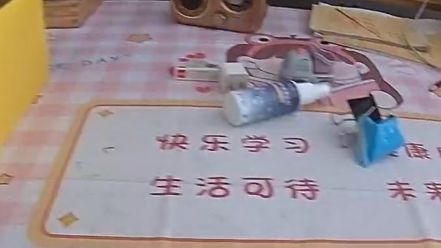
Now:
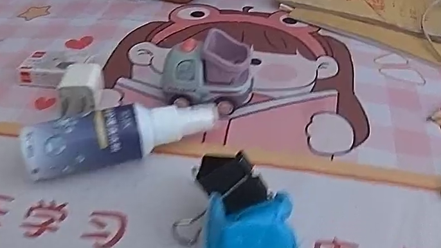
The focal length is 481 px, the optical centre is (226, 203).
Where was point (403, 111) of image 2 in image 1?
[414, 87]
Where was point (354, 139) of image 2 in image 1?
[396, 101]
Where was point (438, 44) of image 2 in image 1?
[419, 51]
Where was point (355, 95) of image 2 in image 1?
[385, 81]
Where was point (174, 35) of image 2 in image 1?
[260, 52]
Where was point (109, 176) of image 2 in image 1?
[278, 121]
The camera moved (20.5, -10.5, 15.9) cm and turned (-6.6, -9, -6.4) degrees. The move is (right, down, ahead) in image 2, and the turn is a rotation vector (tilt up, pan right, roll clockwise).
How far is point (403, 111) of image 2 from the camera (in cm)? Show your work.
Same point in image 1: (414, 87)
Lens distortion: too large to triangulate
Estimated depth: about 33.1 cm
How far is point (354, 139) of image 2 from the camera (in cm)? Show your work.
Same point in image 1: (396, 101)
Lens distortion: too large to triangulate
Estimated depth: about 30.7 cm
